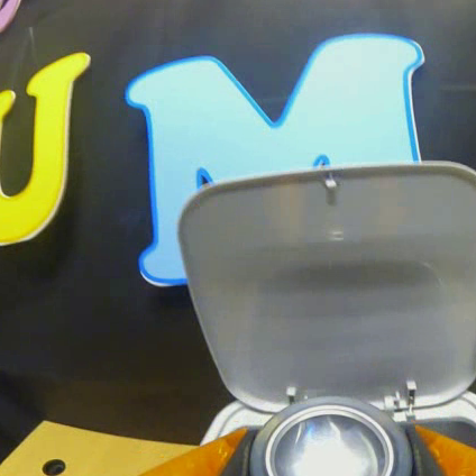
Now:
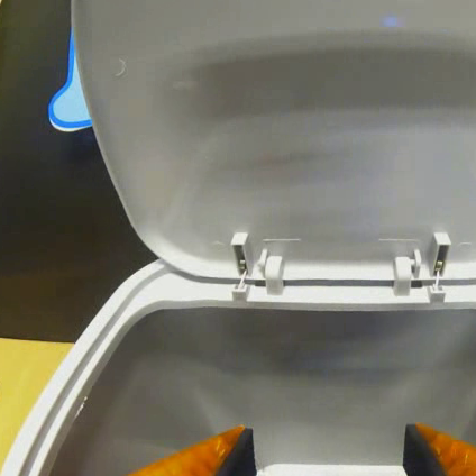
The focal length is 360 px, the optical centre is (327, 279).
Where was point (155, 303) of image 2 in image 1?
[238, 428]
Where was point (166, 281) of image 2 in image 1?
[244, 414]
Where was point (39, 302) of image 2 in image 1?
[112, 406]
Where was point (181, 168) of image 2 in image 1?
[255, 351]
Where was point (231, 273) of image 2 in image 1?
[285, 408]
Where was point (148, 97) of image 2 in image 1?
[232, 313]
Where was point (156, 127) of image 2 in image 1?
[238, 329]
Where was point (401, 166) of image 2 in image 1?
[380, 349]
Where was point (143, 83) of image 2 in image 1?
[228, 305]
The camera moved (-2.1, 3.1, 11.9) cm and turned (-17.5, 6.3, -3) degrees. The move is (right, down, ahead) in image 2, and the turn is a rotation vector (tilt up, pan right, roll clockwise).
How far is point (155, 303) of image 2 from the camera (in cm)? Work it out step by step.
Same point in image 1: (238, 428)
Lens distortion: too large to triangulate
Depth by eye ~ 16.9 cm
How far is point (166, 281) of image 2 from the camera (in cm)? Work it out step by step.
Same point in image 1: (244, 414)
Lens distortion: too large to triangulate
Depth by eye ~ 18.0 cm
